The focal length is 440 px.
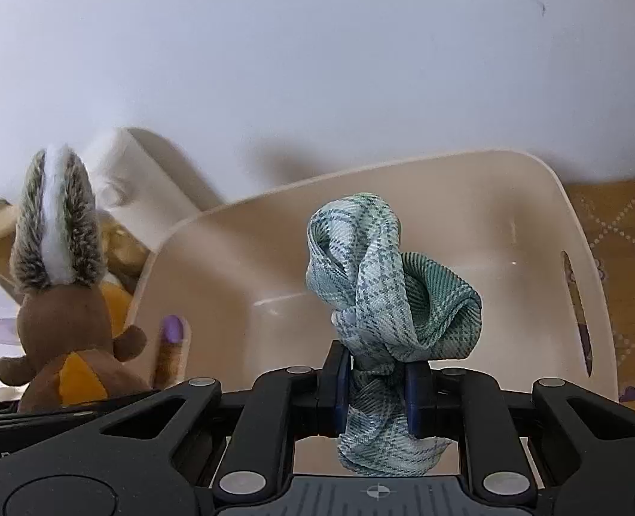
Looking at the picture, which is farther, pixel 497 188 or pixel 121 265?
pixel 121 265

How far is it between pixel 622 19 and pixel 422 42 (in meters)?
0.138

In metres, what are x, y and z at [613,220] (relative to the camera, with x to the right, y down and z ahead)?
(0.243, -0.030, 0.312)

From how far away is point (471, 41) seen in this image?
0.858ft

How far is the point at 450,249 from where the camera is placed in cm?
34.8

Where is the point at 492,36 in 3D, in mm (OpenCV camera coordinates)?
(112, -146, 251)

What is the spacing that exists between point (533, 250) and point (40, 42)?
17.37 inches

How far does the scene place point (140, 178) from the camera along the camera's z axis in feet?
1.193

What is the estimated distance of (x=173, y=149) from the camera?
41.6cm

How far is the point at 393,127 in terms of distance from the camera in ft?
1.161

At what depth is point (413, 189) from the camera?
306 millimetres

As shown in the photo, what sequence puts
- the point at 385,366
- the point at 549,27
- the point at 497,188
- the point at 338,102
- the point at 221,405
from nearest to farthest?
the point at 221,405
the point at 385,366
the point at 549,27
the point at 497,188
the point at 338,102

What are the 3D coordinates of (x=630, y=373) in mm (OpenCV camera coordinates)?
(221, 86, 256)

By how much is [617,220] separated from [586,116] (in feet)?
0.322

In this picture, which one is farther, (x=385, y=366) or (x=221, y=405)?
(x=385, y=366)

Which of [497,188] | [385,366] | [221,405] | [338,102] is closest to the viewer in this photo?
[221,405]

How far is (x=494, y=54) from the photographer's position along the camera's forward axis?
26.3 centimetres

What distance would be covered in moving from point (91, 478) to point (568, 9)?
30.5 centimetres

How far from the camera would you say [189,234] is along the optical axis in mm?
331

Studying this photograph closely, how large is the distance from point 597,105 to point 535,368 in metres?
0.196

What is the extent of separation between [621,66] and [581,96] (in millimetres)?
40

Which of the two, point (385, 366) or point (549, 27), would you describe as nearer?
point (385, 366)

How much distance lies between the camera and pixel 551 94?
0.270m
